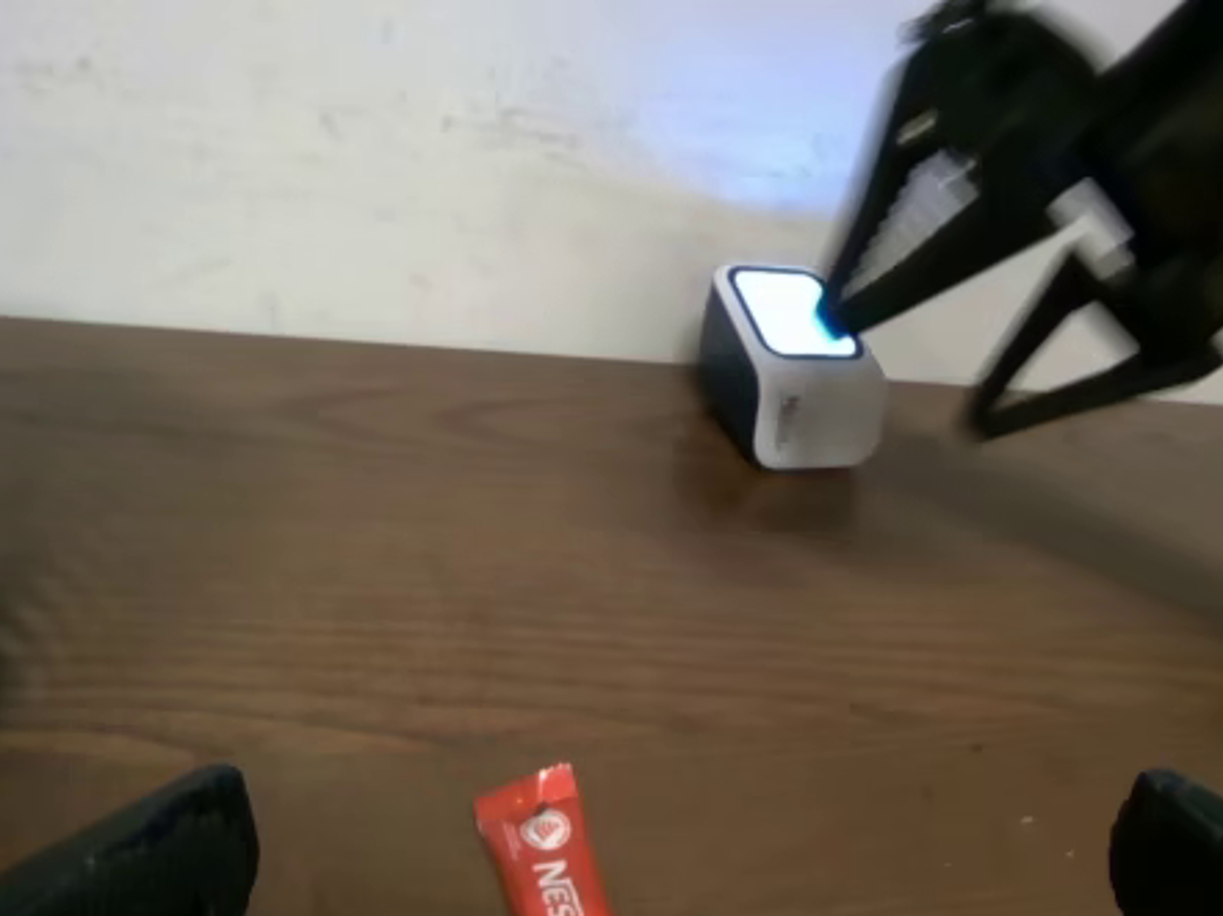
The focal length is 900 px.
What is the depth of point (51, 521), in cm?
38.1
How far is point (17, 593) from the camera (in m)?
0.341
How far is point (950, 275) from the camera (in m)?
0.245
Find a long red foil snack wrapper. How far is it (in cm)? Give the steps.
Pixel: (527, 814)
Endpoints: (509, 904), (599, 878)
Span in the image = sqrt((599 - 509)^2 + (904 - 878)^2) = 94 px
Physical span: about 2.8 cm
Depth = focal length * physical span / span in the image = 900 * 2.8 / 94 = 26.8 cm
